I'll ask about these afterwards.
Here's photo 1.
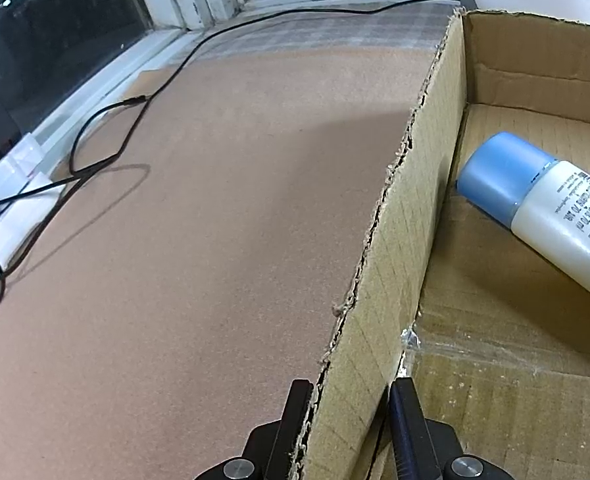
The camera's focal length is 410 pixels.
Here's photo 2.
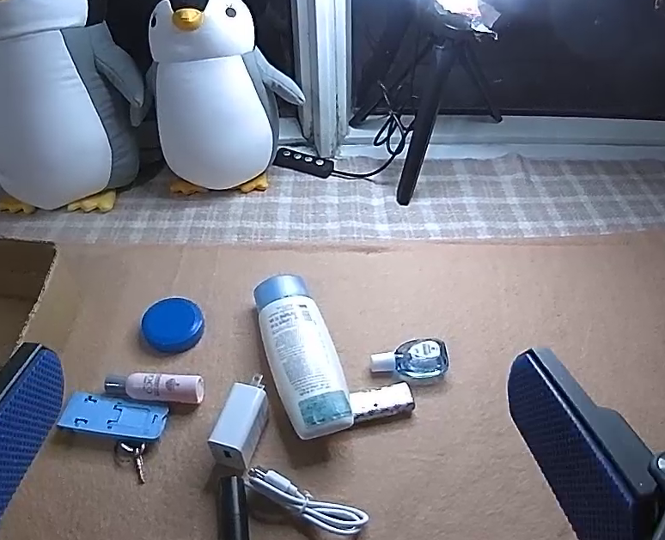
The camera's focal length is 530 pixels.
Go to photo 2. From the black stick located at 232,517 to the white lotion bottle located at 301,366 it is 111 mm.
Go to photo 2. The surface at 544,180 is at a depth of 571 mm.
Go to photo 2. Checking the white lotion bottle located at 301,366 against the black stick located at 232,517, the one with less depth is the black stick.
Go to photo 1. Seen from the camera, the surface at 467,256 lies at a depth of 153 mm.
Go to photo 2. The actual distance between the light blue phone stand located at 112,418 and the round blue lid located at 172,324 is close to 93 mm.
